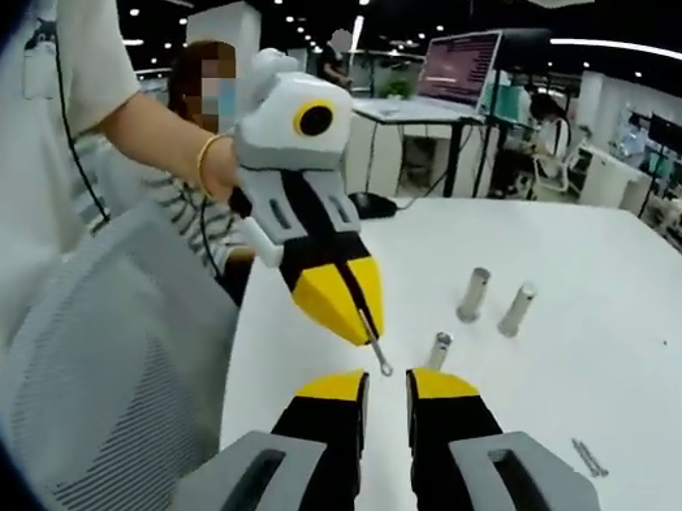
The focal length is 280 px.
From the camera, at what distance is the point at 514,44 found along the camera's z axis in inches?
44.45

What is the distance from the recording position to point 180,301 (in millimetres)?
239

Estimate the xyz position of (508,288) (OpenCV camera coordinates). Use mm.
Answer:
(224, 46, 323)

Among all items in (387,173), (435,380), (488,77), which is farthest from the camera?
(387,173)

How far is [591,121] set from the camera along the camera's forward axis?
3192 millimetres

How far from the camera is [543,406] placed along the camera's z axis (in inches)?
7.09

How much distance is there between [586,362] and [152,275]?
1.534 feet

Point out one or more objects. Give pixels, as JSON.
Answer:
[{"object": "grey mesh chair", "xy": [120, 362]}, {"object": "thin cotter pin", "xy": [375, 347]}]

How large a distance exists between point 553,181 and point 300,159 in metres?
2.393

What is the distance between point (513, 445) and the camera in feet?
0.156

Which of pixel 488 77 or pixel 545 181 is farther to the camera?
pixel 545 181

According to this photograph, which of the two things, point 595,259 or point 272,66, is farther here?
point 595,259

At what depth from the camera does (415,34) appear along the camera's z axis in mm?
3811

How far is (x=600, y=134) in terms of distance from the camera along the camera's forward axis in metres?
2.981

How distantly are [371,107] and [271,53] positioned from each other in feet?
1.928

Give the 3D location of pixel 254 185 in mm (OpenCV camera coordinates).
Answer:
(-56, -44, 167)

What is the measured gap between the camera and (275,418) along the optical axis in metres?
0.202

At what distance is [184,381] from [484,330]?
31.2cm
